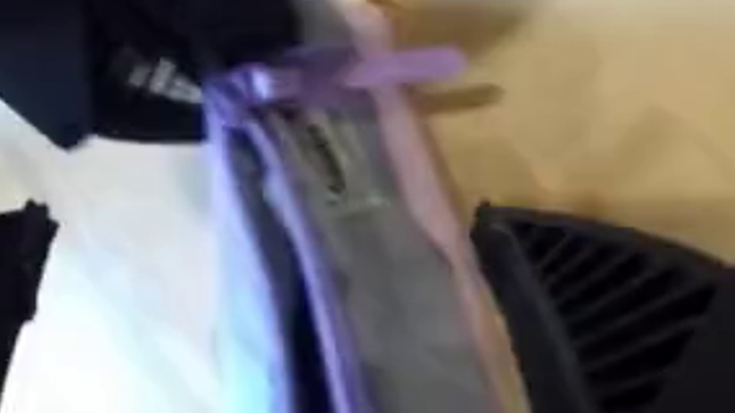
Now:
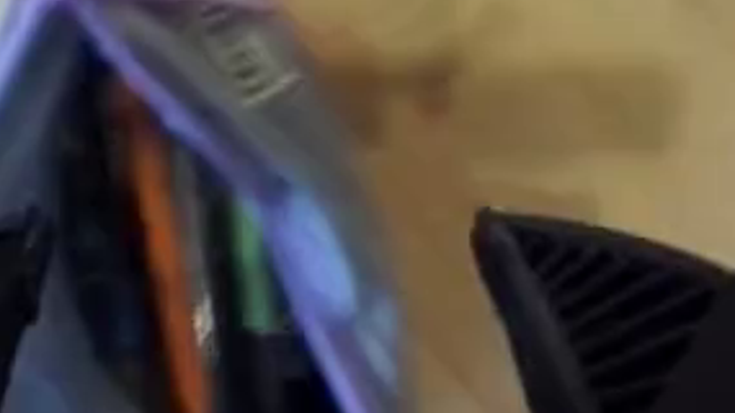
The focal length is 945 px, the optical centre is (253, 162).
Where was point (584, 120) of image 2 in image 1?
out of view
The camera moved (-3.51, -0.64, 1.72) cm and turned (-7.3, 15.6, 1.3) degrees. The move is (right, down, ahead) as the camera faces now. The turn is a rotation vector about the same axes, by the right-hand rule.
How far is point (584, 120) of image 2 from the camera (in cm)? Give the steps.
In image 1: out of view, so can't triangulate
Estimated depth ≈ 32.1 cm
